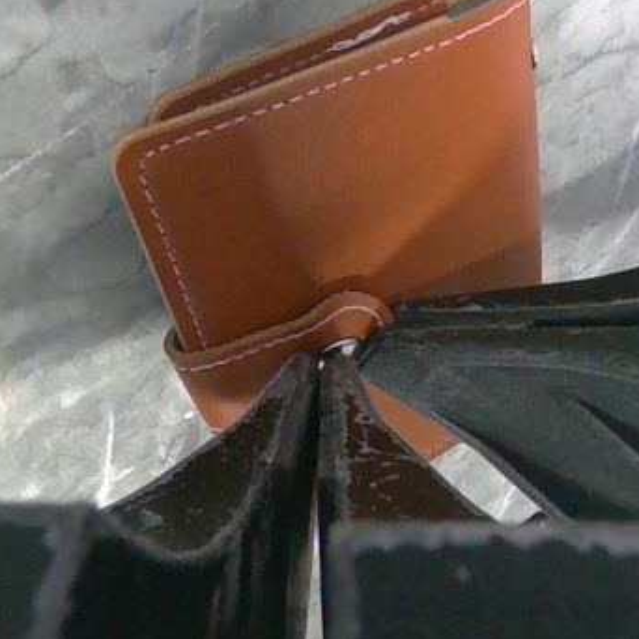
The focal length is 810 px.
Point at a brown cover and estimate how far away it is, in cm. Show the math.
Location: (329, 185)
Edge pixels: (158, 276), (533, 115)
Apparent span = sqrt((533 - 158)^2 + (276 - 115)^2) = 408 px
Physical span ≈ 7.2 cm
Depth = focal length * physical span / apparent span = 810 * 7.2 / 408 = 14.3 cm
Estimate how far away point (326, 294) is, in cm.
14.3
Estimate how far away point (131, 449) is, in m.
0.163
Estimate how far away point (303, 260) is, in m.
0.136
